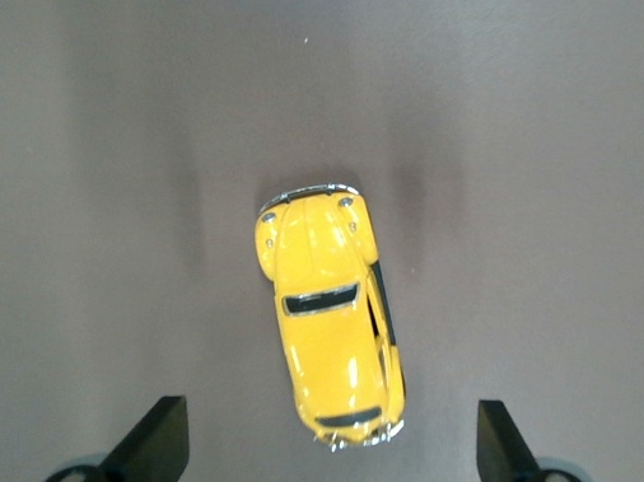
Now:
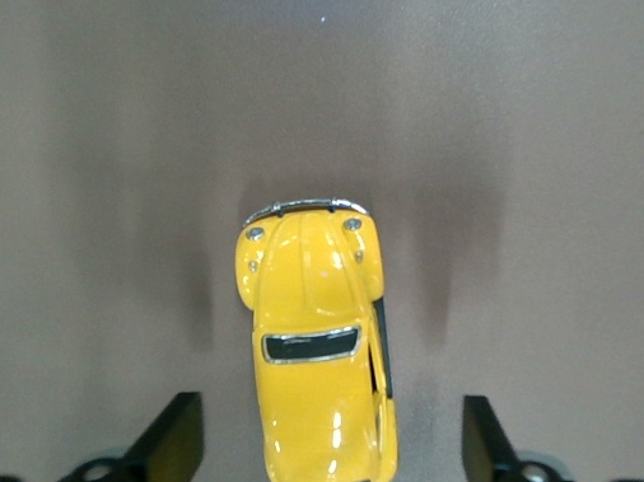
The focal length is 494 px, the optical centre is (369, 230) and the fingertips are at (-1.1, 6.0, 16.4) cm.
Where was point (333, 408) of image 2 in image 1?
[344, 350]
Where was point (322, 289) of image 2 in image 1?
[326, 256]
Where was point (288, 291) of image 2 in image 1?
[299, 261]
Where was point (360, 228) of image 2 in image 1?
[352, 204]
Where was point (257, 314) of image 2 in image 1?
[277, 282]
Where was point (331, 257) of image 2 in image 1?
[331, 231]
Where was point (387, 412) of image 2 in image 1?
[390, 353]
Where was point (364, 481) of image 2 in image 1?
[376, 407]
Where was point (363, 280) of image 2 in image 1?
[358, 246]
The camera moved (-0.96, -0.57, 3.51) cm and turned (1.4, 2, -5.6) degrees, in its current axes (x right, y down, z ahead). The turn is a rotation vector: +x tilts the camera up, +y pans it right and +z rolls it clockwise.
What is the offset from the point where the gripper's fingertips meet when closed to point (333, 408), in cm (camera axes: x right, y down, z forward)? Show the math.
In image 1: (344, 350)
Lens distortion: small
With the camera's turn undone = (344, 350) rotated by (-1.4, -2, 5.6) degrees = (314, 359)
Parallax in y = 359 - 408 = -49 px
Pixels from centre = 359 - 230 = 129 px
Depth = (focal length · move down - pixels from centre · move ahead) / parallax = (494 · (-0.57) - 129 · 3.51) / (-49) = (-281.58 - 452.79) / (-49) = -734.37 / (-49) = 15.0 cm
Right of the camera = (x - centre x) · depth / focal length = (333 - 369) · 15.0 / 494 = -1.1 cm
Down from the camera = (y - centre y) · depth / focal length = (408 - 230) · 15.0 / 494 = 5.4 cm
From the fingertips = (right, down, depth) - fingertips = (-1.1, 5.4, 15.0) - (-1.1, 6.0, 16.4) = (0.0, -0.6, -1.4) cm
Would closing now pinch that exact spot? yes
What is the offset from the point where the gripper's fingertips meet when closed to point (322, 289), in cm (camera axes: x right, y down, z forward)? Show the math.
In image 1: (326, 256)
Lens distortion: small
With the camera's turn undone = (326, 256) rotated by (-1.4, -2, 5.6) degrees = (306, 263)
Parallax in y = 263 - 289 = -26 px
Pixels from centre = 263 - 230 = 33 px
Depth = (focal length · move down - pixels from centre · move ahead) / parallax = (494 · (-0.57) - 33 · 3.51) / (-26) = (-281.58 - 115.83) / (-26) = -397.41 / (-26) = 15.3 cm
Right of the camera = (x - centre x) · depth / focal length = (322 - 369) · 15.3 / 494 = -1.5 cm
Down from the camera = (y - centre y) · depth / focal length = (289 - 230) · 15.3 / 494 = 1.8 cm
From the fingertips = (right, down, depth) - fingertips = (-1.5, 1.8, 15.3) - (-1.1, 6.0, 16.4) = (-0.4, -4.2, -1.1) cm
Would closing now pinch that exact spot? no
